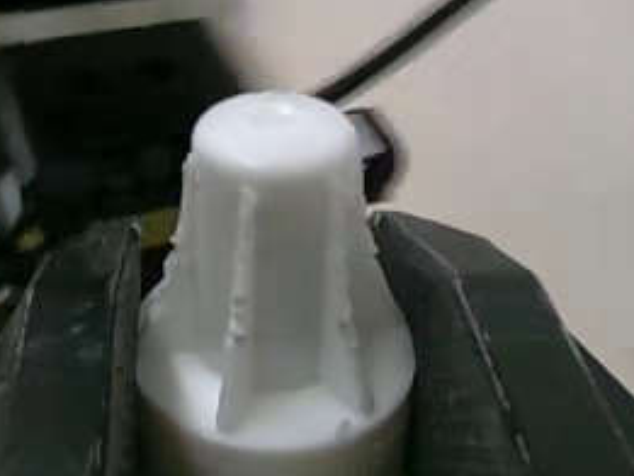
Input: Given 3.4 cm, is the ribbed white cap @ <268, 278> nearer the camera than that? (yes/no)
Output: No.
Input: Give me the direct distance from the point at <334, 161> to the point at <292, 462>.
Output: Taking depth into account, the point at <334, 161> and the point at <292, 462> are 2.4 cm apart.
